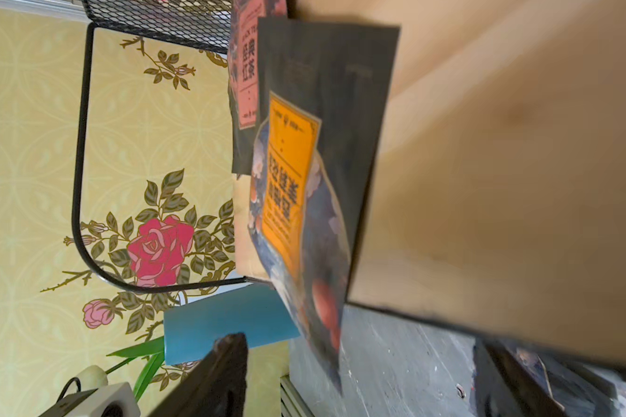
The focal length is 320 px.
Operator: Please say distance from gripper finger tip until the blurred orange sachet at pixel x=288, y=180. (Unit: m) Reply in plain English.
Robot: Straight-line range from the fingertips to the blurred orange sachet at pixel x=288, y=180: 0.052 m.
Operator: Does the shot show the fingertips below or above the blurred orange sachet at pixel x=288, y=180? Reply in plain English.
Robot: In the shot, the fingertips are below the blurred orange sachet at pixel x=288, y=180.
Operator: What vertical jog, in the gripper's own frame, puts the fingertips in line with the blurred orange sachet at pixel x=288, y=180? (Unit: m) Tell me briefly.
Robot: Shift 0.044 m up.
